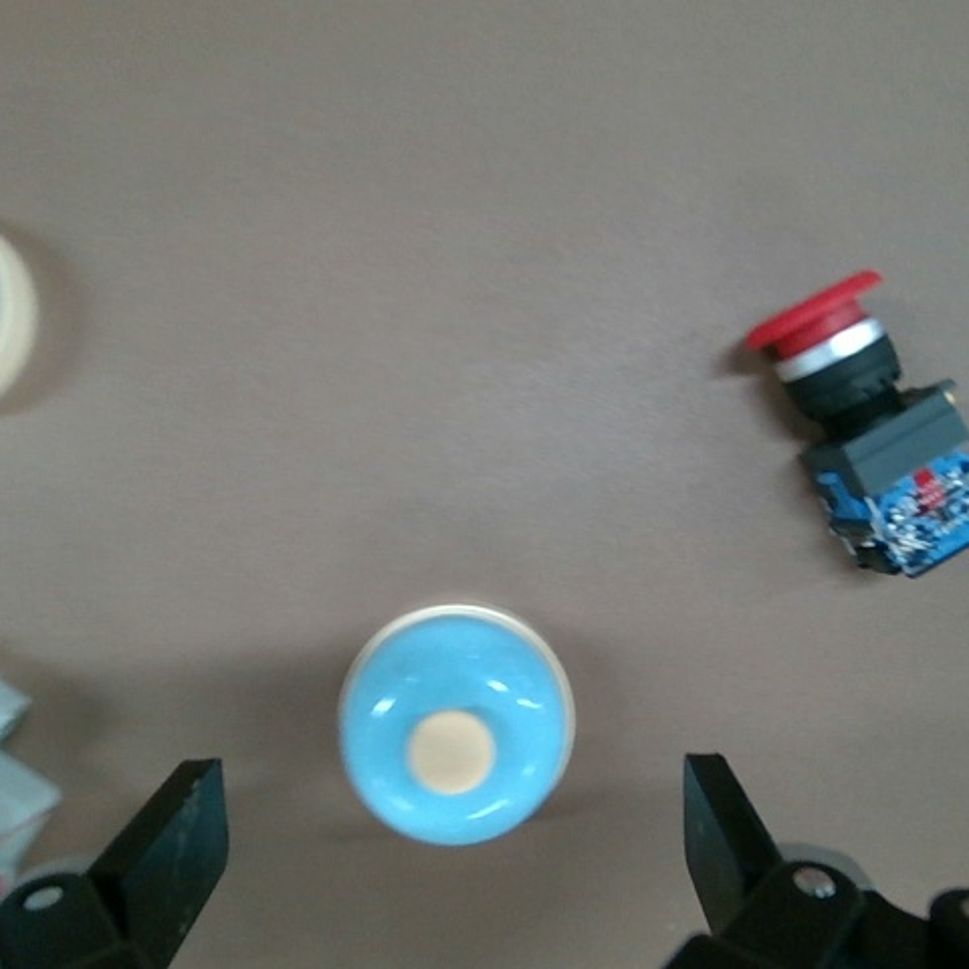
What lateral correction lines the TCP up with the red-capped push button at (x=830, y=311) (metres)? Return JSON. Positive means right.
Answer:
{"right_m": 0.095}
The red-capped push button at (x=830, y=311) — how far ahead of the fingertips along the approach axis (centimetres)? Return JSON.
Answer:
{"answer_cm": 4.7}
